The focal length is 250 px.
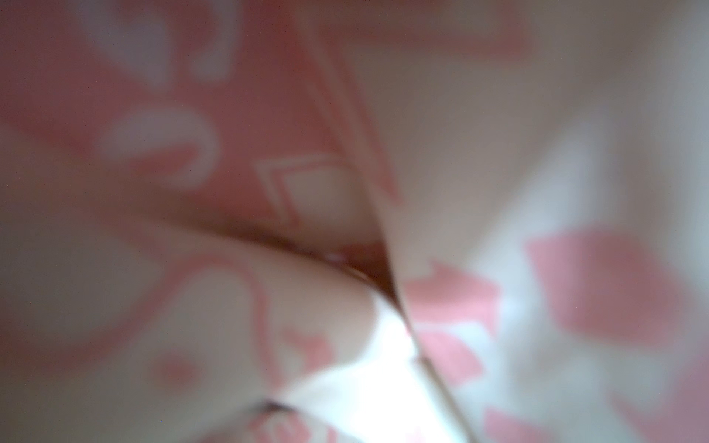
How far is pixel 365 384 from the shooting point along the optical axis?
0.096 metres

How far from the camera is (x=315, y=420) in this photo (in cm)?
9.0

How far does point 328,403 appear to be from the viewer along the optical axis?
0.296 feet

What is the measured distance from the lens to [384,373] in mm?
85
